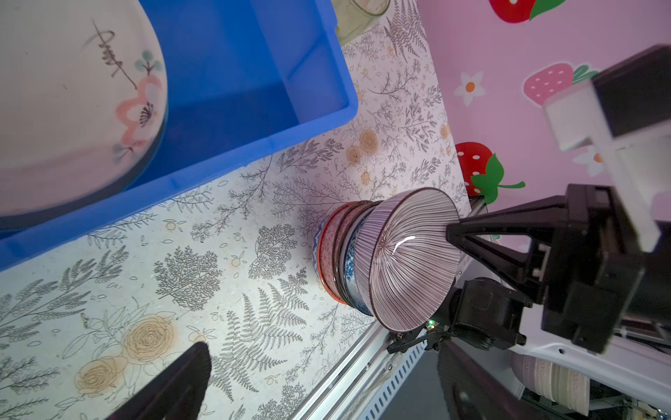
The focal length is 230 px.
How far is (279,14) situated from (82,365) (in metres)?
0.356

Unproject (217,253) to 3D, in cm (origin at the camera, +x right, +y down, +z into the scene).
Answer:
(-11.8, 3.3, 25.6)

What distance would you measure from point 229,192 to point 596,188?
317mm

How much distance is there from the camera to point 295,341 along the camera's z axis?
0.306m

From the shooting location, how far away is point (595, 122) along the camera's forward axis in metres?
0.123

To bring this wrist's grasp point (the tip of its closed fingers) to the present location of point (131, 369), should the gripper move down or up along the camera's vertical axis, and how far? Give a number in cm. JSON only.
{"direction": "down", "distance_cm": 7.7}

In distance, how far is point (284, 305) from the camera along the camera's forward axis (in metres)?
0.298

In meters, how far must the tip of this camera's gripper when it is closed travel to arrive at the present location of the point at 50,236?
0.151

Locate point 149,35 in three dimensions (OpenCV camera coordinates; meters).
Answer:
(-0.140, -0.137, 0.186)

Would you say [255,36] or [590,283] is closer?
[590,283]

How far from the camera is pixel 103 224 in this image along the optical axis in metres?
0.133

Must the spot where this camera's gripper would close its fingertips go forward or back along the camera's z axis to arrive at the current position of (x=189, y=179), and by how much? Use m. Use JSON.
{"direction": "forward", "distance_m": 0.061}

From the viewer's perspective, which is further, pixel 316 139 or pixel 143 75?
pixel 316 139

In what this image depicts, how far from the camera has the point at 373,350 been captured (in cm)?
38.1

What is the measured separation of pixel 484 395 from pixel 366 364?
34.6 cm

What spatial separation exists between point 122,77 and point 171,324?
0.681 ft

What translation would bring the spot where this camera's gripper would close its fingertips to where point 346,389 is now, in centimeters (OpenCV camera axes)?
(3.1, 18.3, 25.4)

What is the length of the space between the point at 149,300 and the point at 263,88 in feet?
0.792

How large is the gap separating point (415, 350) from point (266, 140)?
1.420 ft

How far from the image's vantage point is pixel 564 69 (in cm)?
39.6

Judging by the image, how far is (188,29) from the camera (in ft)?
0.774

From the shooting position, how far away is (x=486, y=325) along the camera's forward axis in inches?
12.52

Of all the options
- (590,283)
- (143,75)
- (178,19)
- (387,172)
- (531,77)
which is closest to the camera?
(590,283)

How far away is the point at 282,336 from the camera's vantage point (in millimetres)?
296

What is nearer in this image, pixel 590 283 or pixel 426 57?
pixel 590 283

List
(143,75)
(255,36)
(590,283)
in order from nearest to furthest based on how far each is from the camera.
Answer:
1. (590,283)
2. (143,75)
3. (255,36)

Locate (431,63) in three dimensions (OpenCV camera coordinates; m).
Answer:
(0.213, -0.297, 0.475)
